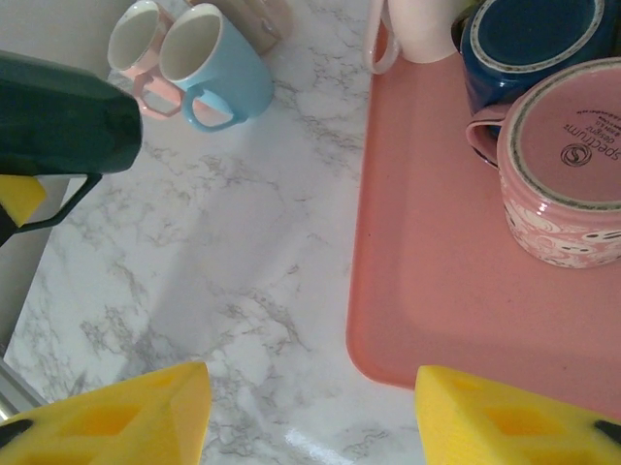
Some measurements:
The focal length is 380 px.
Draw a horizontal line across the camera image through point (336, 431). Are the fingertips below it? No.
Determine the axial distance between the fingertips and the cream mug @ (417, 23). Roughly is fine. About 28 centimeters along the axis.
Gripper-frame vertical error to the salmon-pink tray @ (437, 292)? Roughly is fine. Move 10 centimeters down.
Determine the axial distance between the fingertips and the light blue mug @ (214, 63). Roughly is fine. About 32 centimeters along the axis.
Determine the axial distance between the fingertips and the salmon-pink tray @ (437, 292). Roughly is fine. About 19 centimeters along the axis.
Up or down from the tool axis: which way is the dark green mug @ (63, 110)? You'd move up.
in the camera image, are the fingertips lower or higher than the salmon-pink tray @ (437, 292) In the camera image, the fingertips appear lower than the salmon-pink tray @ (437, 292).
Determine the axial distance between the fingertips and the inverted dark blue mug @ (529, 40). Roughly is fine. About 19 centimeters along the axis.
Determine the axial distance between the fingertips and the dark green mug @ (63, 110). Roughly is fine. About 18 centimeters along the axis.
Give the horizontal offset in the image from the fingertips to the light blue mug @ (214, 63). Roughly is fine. Should be 9 centimeters to the left.
